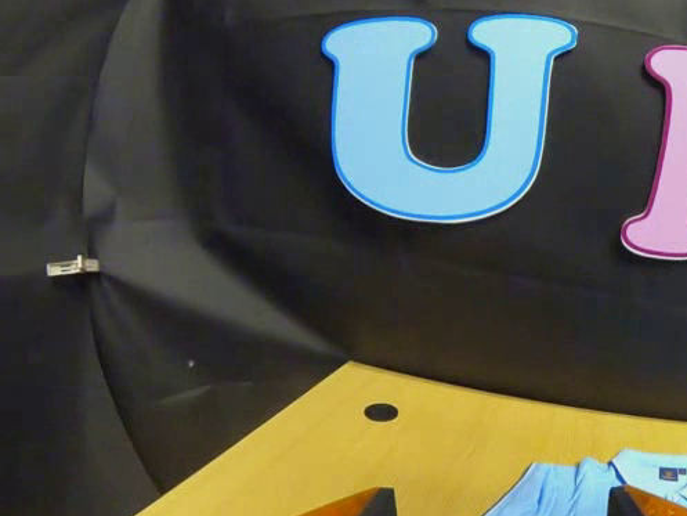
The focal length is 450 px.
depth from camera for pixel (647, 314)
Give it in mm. 482 mm.
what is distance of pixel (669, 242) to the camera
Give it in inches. 17.0 in.
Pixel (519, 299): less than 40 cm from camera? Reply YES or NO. NO.
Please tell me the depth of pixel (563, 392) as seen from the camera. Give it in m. 0.617 m.
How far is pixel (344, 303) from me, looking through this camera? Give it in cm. 73.6 cm.
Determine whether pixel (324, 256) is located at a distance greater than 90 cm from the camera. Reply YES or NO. NO.
